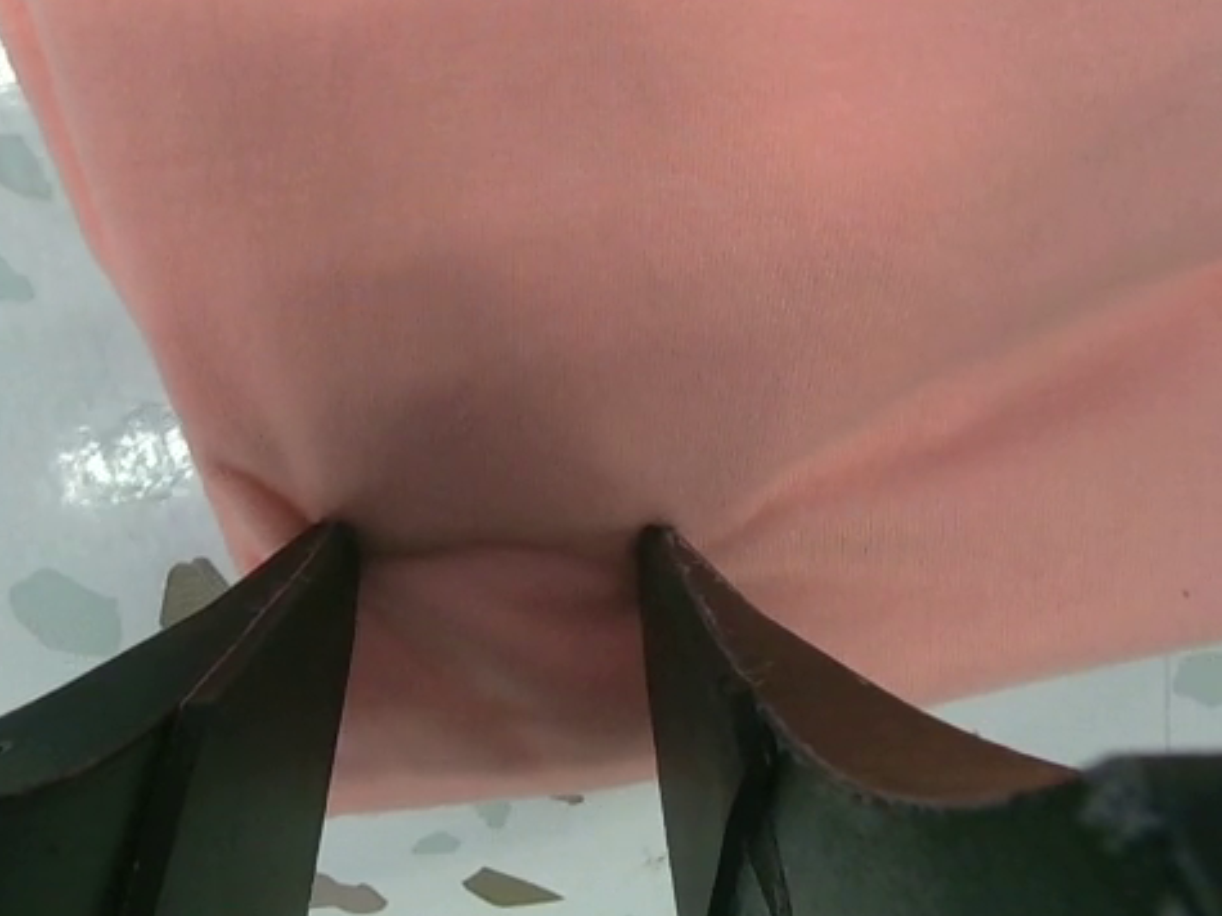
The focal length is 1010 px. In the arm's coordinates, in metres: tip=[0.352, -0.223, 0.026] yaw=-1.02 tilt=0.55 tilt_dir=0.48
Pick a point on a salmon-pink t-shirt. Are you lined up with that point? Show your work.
Salmon-pink t-shirt: pixel (688, 142)
Where the gripper would land: (493, 530)
Offset right in the image ≈ 0.027 m
Offset up in the image ≈ 0.059 m
Image right, in the arm's axes = (cos(yaw), sin(yaw)) = (cos(-1.02), sin(-1.02)) = (0.523, -0.852)
Image up, in the arm's axes = (-sin(yaw), cos(yaw)) = (0.852, 0.523)
Move = offset right × image right + offset up × image up = 0.027 × (0.523, -0.852) + 0.059 × (0.852, 0.523) = (0.064, 0.008) m
Target = tip + move = (0.352, -0.223) + (0.064, 0.008) = (0.416, -0.215) m
Distance to move = √(0.064² + 0.008²) = 0.064 m
Lined up (within 0.02 m)? 0.064 ≥ 0.02, so no
